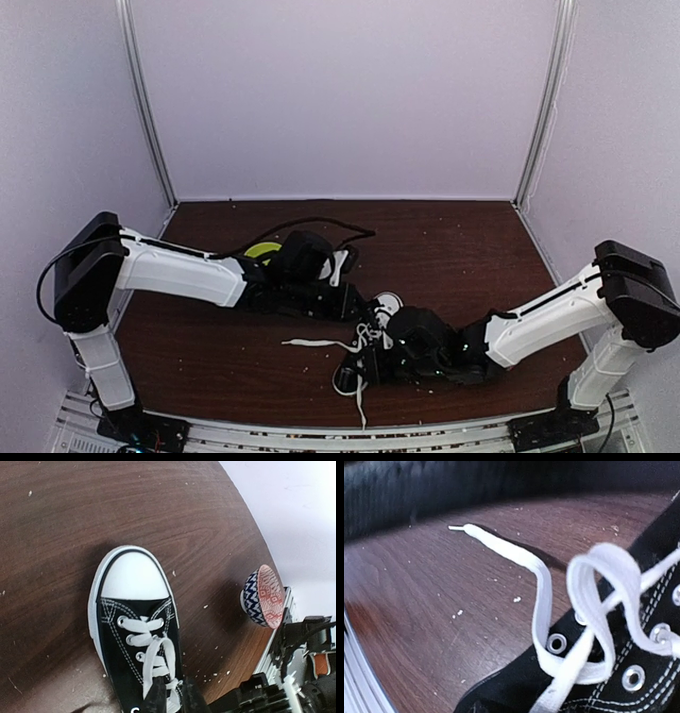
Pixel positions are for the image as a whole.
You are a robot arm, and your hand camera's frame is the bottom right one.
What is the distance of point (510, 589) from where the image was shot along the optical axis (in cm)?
16.2

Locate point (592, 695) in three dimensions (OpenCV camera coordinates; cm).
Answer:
(2.9, 4.0, 7.9)

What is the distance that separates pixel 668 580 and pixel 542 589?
2.85 inches

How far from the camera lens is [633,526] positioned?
126 millimetres

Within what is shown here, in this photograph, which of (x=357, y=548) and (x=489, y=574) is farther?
(x=357, y=548)

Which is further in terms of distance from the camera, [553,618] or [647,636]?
[553,618]

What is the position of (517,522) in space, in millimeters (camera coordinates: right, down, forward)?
(4, -48, 174)

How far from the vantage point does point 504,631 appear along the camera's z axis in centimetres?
15.6

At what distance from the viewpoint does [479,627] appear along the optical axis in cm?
16.8

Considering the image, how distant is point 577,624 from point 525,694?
0.040m

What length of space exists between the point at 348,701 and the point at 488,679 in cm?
28.4

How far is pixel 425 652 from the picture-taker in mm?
193

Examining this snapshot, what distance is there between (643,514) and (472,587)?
0.427 feet

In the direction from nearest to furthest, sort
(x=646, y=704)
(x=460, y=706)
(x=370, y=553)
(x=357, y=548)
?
(x=646, y=704) < (x=460, y=706) < (x=370, y=553) < (x=357, y=548)

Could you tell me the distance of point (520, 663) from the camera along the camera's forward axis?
0.352ft

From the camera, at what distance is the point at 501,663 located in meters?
0.151

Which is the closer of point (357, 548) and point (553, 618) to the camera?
point (553, 618)

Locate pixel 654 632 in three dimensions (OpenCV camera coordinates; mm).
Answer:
(48, 16, 72)

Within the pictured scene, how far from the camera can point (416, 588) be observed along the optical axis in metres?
0.222

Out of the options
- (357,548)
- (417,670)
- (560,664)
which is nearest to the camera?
(560,664)

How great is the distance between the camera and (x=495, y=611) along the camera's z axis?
16.4 cm
